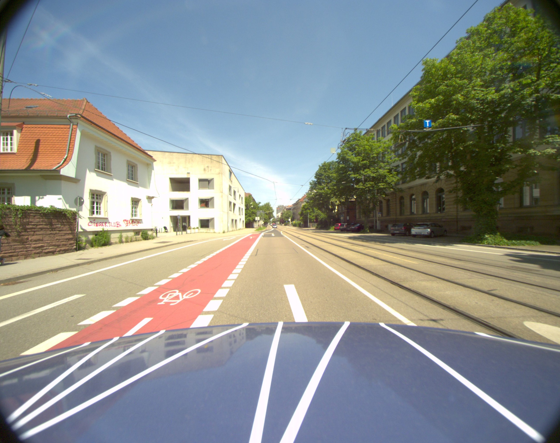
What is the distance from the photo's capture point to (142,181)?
18.6m

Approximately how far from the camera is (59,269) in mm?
7777

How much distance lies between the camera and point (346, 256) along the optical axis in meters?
9.56

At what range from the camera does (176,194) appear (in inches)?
1335

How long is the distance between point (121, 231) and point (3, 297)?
11992mm

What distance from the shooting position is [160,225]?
111 ft

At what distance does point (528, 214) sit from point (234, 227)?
41.5 meters

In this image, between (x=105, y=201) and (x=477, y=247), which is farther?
(x=105, y=201)

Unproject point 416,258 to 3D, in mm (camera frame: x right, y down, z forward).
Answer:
(6199, 1574, 9008)

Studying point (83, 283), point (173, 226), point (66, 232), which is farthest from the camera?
point (173, 226)

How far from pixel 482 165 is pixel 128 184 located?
84.0 feet

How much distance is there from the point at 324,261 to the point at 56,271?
10.6 m

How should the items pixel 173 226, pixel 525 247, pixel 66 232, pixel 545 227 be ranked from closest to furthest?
pixel 66 232 < pixel 525 247 < pixel 545 227 < pixel 173 226

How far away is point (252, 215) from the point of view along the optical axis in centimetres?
6867

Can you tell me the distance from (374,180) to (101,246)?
30729 mm

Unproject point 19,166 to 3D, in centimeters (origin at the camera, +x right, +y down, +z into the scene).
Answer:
(-1462, -317, 1100)

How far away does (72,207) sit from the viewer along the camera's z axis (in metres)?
11.9

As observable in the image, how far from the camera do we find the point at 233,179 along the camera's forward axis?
43.2 meters

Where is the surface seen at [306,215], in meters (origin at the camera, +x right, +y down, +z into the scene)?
(8.86, -2.83, 69.61)

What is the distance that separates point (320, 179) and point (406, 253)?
35640mm

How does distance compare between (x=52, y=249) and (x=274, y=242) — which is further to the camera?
(x=274, y=242)

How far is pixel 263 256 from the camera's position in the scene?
10178 mm
